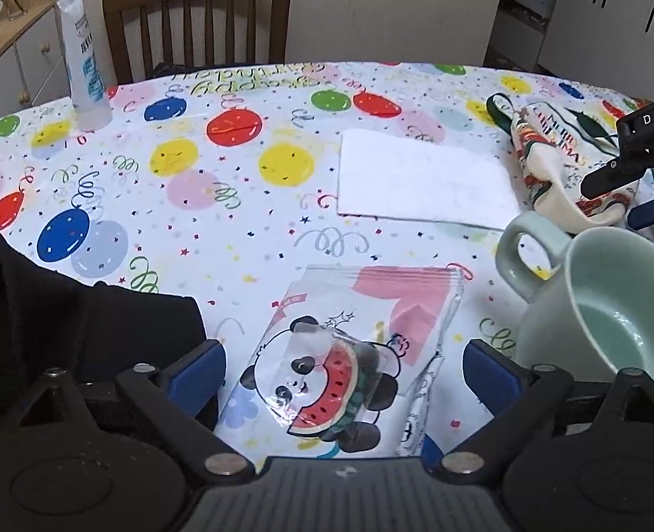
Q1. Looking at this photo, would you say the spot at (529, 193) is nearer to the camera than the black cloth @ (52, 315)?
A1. nope

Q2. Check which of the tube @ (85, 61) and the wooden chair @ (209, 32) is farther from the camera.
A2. wooden chair

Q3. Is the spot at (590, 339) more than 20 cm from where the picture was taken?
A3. nope

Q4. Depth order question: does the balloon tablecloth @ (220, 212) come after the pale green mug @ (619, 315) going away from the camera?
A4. yep

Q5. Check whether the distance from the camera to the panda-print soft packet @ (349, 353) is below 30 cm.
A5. yep

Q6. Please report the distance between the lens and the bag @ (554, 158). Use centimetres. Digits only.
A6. 23.5

